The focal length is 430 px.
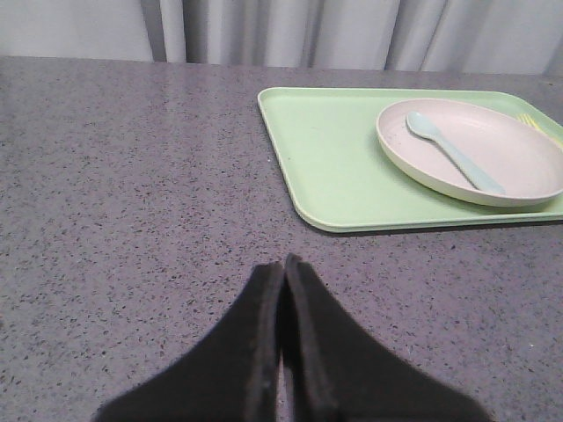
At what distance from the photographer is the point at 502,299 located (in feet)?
1.037

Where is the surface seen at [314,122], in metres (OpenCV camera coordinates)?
(0.038, -0.081, 0.506)

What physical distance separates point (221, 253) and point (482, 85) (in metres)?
0.538

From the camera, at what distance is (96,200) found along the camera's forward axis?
35.5cm

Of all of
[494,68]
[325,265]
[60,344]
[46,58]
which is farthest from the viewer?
[494,68]

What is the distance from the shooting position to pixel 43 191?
35.7cm

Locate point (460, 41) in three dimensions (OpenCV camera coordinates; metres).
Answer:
(0.281, -0.236, 0.685)

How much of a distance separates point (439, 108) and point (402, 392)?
20.05 inches

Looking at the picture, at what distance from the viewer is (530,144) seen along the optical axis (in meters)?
0.479

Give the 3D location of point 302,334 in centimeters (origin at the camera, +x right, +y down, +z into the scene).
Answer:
(0.4, 2.7, 8.1)

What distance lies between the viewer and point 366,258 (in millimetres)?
336

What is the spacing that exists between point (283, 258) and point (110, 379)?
13.9 cm

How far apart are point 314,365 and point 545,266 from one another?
349 millimetres

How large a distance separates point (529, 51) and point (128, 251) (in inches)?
28.13

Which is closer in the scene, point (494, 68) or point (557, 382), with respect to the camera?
point (557, 382)

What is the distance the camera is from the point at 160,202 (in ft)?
1.186

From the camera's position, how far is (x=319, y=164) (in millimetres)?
433

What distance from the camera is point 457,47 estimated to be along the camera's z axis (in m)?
0.689

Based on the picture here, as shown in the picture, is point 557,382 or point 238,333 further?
point 557,382

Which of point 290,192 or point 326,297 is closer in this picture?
point 326,297

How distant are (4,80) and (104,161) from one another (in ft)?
0.707

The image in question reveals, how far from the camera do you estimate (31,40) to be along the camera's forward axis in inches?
21.95

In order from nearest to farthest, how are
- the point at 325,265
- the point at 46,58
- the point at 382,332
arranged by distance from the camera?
1. the point at 382,332
2. the point at 325,265
3. the point at 46,58
